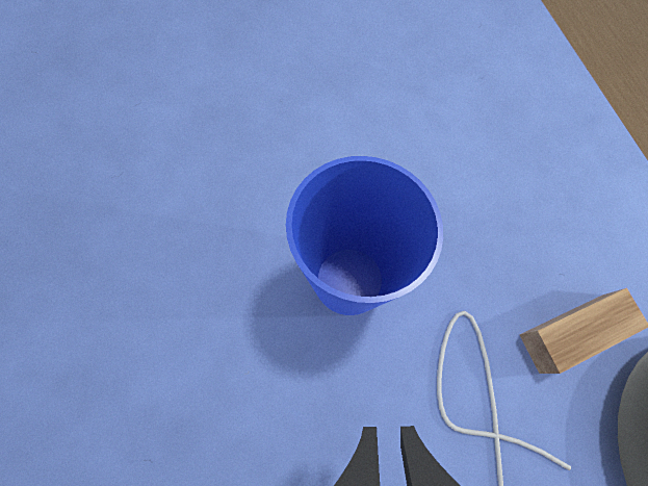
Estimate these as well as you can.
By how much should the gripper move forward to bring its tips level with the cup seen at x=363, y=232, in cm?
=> 11.6
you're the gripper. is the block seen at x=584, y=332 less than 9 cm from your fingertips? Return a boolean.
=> False
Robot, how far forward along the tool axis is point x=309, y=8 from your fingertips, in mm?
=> 235
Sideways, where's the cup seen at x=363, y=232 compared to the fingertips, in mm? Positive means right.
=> -12
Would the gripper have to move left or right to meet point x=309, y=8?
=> left
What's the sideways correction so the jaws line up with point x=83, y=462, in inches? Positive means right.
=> -7.7
